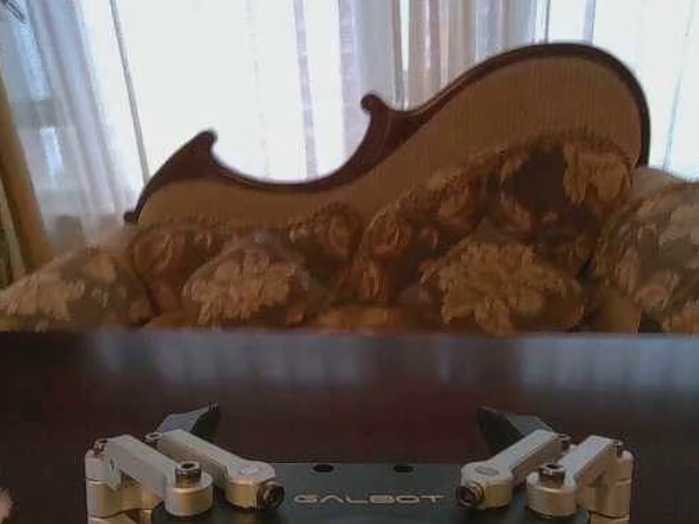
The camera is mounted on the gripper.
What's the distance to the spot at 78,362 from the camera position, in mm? Depth: 577 millimetres.
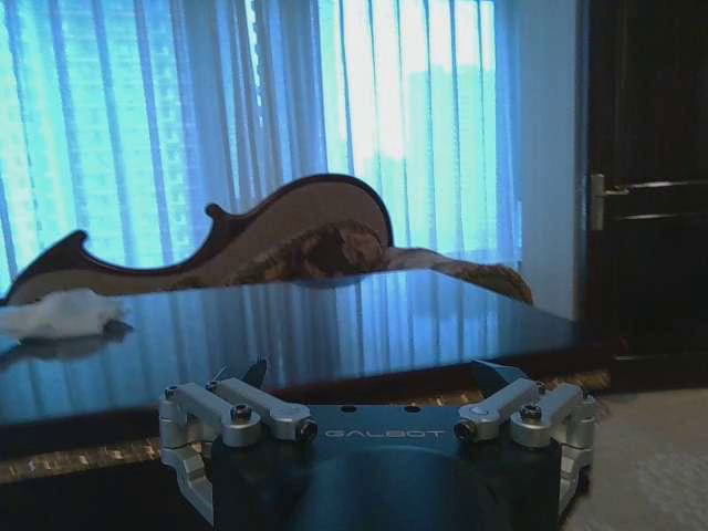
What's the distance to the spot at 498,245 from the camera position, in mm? Depth: 2880 millimetres.
